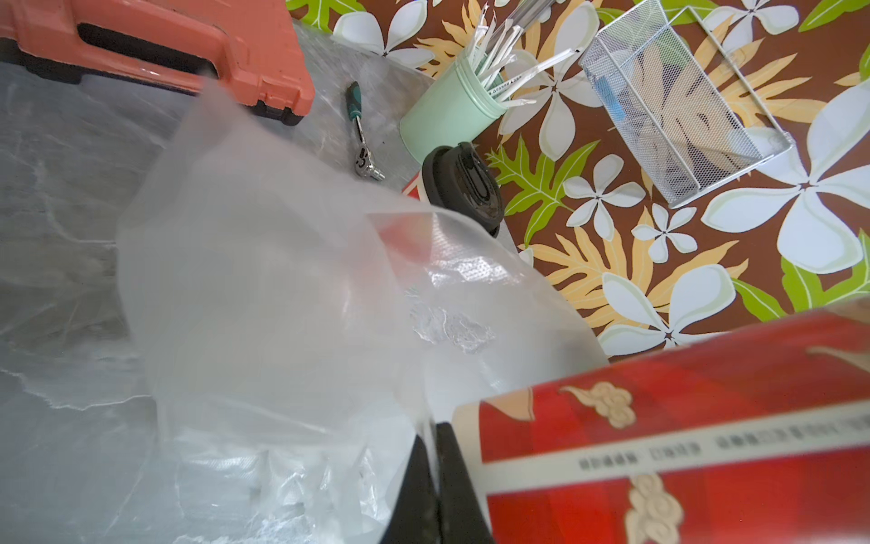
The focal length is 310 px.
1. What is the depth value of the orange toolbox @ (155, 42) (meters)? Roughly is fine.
roughly 0.26 meters
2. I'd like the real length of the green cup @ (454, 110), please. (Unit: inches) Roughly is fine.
roughly 6 inches
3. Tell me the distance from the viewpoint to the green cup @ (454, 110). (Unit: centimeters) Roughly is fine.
roughly 45 centimeters
